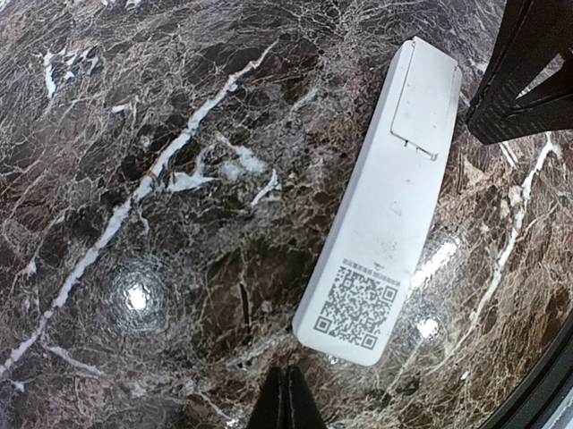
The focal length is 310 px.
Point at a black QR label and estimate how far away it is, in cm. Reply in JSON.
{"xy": [359, 303], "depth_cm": 10.7}
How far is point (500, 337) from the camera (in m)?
0.129
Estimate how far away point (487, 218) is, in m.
0.137
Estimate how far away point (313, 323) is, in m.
0.105
